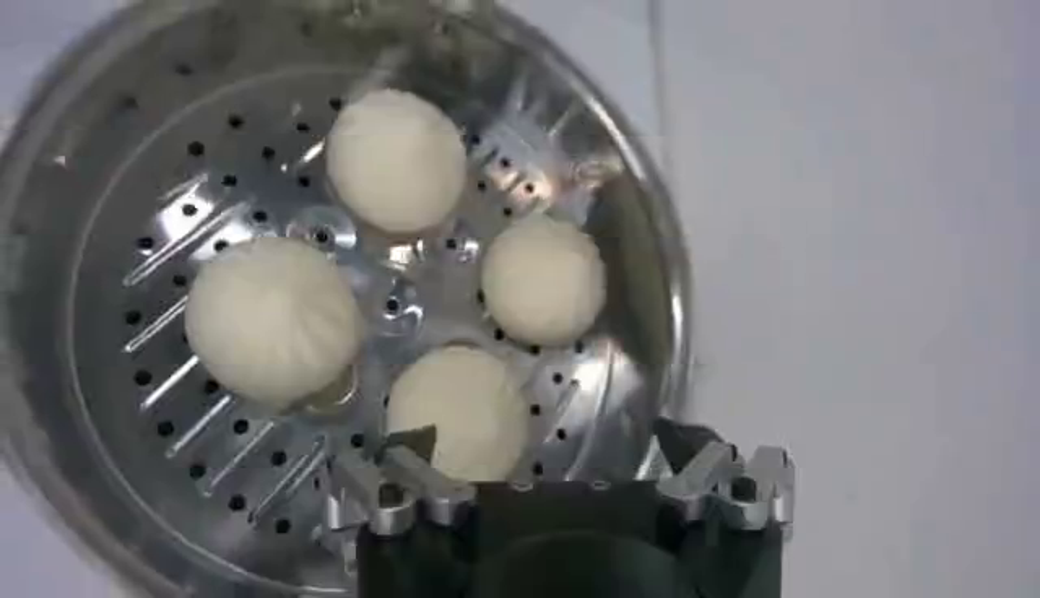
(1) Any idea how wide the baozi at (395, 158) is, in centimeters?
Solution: 7.2 centimeters
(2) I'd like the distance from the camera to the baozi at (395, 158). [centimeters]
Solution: 25.7 centimeters
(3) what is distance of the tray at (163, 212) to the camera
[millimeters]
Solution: 254 millimeters
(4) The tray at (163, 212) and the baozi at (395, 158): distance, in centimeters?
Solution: 11.6 centimeters
